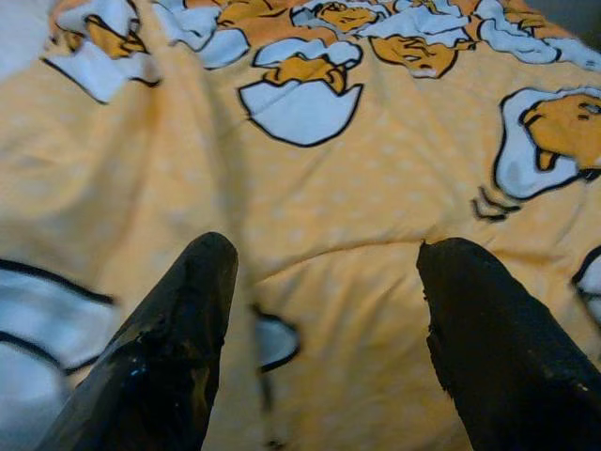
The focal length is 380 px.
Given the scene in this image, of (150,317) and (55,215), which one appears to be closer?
(150,317)

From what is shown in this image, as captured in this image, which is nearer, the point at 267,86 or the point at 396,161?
the point at 396,161

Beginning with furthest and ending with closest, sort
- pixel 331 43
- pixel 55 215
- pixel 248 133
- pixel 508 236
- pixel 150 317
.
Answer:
pixel 331 43 → pixel 248 133 → pixel 508 236 → pixel 55 215 → pixel 150 317

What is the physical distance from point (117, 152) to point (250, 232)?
12.3cm

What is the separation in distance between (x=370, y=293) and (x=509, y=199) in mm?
158

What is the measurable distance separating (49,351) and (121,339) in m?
0.208

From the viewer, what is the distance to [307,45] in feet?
1.710

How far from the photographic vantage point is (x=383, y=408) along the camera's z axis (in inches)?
10.72

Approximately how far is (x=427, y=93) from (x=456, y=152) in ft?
0.361

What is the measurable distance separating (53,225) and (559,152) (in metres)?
0.422

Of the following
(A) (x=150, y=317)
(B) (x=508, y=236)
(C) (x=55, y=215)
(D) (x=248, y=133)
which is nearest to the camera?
(A) (x=150, y=317)

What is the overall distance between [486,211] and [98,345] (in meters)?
0.299

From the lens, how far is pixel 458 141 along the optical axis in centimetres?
36.8

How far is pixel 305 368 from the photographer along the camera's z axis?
10.44 inches

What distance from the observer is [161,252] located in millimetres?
242

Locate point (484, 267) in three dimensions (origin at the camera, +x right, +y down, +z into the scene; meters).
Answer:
(0.039, 0.009, 0.079)

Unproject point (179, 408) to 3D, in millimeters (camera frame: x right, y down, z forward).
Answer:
(-20, 31, 64)

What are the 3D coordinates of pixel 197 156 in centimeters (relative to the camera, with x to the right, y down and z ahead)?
(-7.1, -4.8, 27.0)

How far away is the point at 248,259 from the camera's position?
270 millimetres

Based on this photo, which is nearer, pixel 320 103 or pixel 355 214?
pixel 355 214

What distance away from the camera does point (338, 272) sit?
259 millimetres

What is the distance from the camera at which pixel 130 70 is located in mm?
363

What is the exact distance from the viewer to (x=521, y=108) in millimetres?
407
